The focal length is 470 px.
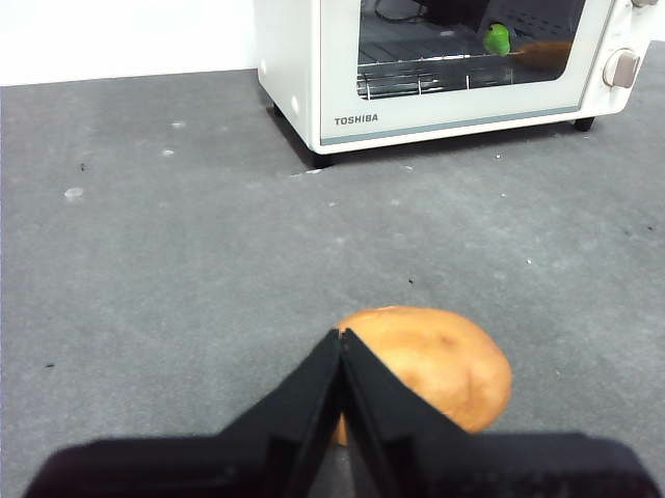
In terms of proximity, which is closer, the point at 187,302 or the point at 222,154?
the point at 187,302

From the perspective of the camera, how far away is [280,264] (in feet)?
1.10

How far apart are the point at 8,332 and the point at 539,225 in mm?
379

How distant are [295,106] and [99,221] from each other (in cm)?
19.7

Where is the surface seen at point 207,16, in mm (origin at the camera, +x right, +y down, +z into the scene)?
(-186, -327, 662)

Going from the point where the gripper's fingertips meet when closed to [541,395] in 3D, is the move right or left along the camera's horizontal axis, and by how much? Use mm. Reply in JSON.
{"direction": "right", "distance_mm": 106}

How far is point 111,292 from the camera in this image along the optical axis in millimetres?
306

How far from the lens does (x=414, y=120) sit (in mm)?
443

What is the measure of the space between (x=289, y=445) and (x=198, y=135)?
0.49m

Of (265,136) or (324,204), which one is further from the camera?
(265,136)

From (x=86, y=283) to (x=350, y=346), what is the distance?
258mm

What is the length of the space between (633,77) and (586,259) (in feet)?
0.83

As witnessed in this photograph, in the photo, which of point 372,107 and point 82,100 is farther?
point 82,100

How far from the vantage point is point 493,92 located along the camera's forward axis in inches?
18.00

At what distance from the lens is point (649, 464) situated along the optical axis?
22.2cm

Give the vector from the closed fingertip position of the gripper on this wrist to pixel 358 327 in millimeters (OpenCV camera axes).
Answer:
(7, 4, 82)

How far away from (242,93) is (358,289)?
1.338 ft

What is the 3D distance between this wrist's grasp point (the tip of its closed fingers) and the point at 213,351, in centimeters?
16.6

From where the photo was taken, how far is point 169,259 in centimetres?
33.5

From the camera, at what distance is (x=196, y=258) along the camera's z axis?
0.34 metres

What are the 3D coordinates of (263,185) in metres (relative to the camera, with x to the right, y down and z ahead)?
(-0.070, -0.058, 0.426)

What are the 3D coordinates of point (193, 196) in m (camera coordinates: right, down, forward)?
(-0.126, -0.046, 0.406)

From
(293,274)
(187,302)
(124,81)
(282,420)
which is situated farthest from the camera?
(124,81)

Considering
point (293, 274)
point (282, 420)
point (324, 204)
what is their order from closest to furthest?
point (282, 420), point (293, 274), point (324, 204)

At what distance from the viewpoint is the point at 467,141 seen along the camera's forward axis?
0.52 m

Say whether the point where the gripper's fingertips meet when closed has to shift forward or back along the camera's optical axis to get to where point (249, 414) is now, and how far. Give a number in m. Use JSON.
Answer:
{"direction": "back", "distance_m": 0.037}

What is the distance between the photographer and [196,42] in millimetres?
677
